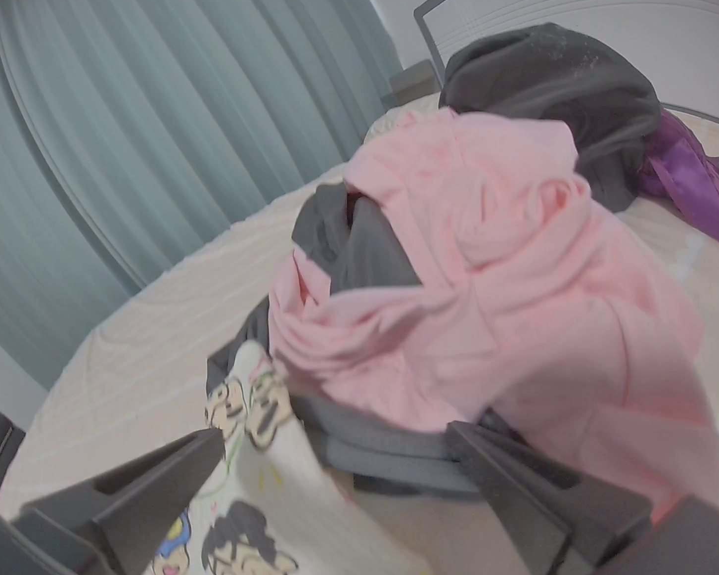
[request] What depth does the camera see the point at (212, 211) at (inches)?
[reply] 41.5
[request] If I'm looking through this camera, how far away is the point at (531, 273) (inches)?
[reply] 2.7
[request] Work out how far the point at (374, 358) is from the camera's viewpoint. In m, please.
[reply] 0.111
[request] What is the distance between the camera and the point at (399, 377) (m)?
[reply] 0.101
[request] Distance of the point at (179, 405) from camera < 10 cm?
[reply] No.
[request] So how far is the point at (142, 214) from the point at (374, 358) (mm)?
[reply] 1378
